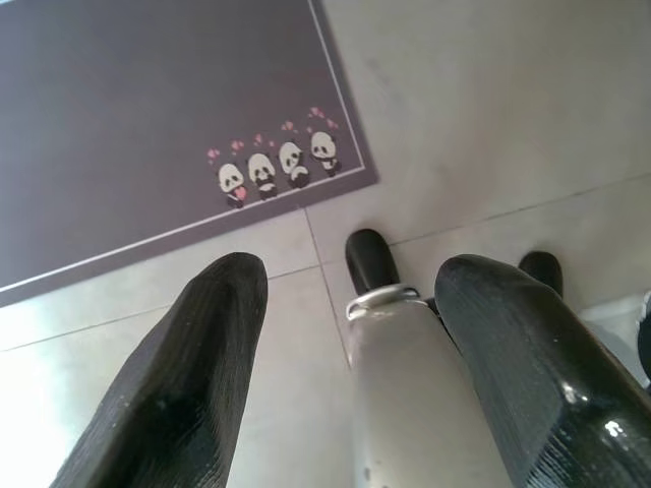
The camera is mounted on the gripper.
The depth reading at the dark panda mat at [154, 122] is 25 inches.
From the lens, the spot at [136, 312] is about 26 inches away.
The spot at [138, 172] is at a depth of 25 inches.
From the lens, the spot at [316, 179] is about 25 inches away.
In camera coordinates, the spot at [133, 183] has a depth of 25 inches.
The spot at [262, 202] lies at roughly 25 inches from the camera.
